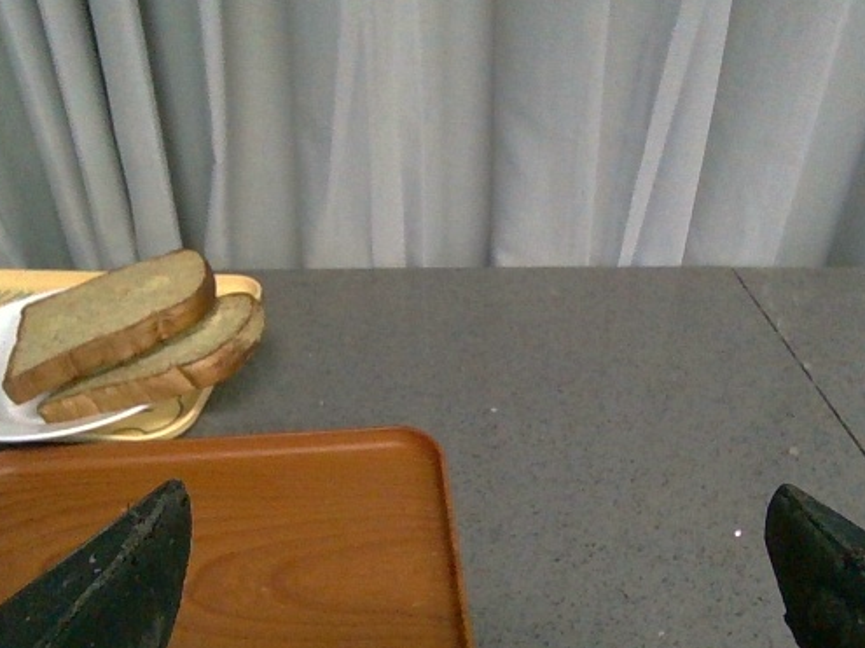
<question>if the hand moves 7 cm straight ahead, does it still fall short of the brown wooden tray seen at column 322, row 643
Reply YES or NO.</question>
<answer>YES</answer>
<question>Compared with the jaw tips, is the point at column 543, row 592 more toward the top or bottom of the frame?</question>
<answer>Bottom</answer>
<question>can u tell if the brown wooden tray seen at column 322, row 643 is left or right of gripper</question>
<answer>Left</answer>
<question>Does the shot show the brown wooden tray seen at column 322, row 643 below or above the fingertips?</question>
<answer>Below</answer>
